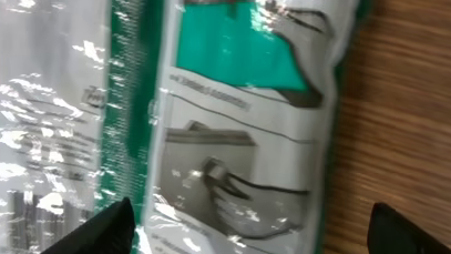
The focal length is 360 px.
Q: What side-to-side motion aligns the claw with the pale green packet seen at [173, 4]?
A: Roughly 0.022 m left for the pale green packet.
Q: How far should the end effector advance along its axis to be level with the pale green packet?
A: 0.033 m from the fingertips.
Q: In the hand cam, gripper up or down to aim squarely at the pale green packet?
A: The answer is up.
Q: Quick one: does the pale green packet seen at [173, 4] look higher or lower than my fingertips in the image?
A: In the image, the pale green packet seen at [173, 4] appears higher than the fingertips.
